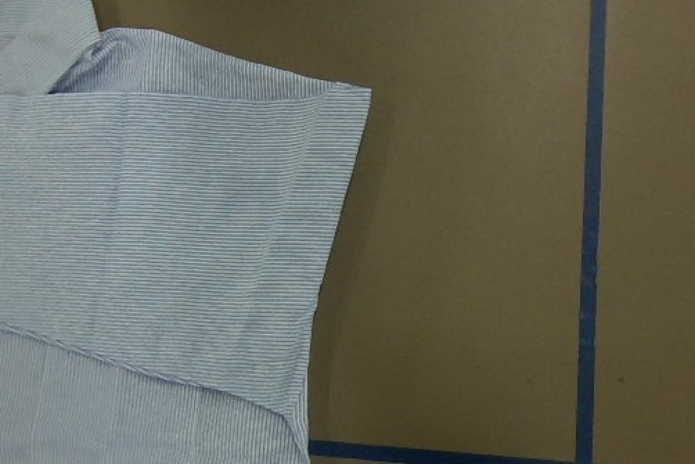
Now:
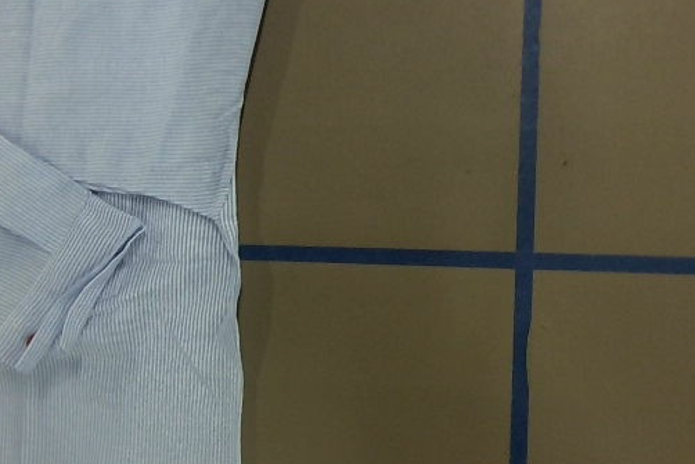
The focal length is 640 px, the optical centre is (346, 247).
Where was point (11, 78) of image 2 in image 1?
[89, 265]
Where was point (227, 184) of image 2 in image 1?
[299, 384]
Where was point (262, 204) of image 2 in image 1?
[331, 401]
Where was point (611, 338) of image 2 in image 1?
out of view
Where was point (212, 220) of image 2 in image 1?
[283, 417]
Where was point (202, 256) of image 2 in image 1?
[271, 451]
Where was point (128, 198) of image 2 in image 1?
[200, 391]
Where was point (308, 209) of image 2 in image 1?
[375, 409]
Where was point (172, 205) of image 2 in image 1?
[243, 401]
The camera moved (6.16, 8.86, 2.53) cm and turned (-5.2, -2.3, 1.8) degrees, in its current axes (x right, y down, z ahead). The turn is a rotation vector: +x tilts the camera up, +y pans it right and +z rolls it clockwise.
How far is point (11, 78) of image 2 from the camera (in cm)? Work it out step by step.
Match in image 1: (89, 265)
Lens distortion: small
Without the rotation = (89, 265) rotated by (5.2, 2.3, -1.8) degrees = (118, 215)
Shift in y = 215 − 78 = 137 px
Pixels from centre = 215 − 247 = -32 px
Depth = (focal length × move down − pixels from centre × move ahead) / shift = (640 × 8.86 − (-32) × 2.53) / 137 = (5670.4 − (-80.96)) / 137 = 5751.36 / 137 = 42.0 cm
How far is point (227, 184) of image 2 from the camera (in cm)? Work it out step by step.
Match in image 1: (299, 384)
Lens distortion: small
Without the rotation = (299, 384) rotated by (5.2, 2.3, -1.8) degrees = (329, 325)
Shift in y = 325 − 184 = 141 px
Pixels from centre = 325 − 247 = 78 px
Depth = (focal length × move down − pixels from centre × move ahead) / shift = (640 × 8.86 − 78 × 2.53) / 141 = (5670.4 − 197.34) / 141 = 5473.06 / 141 = 38.8 cm
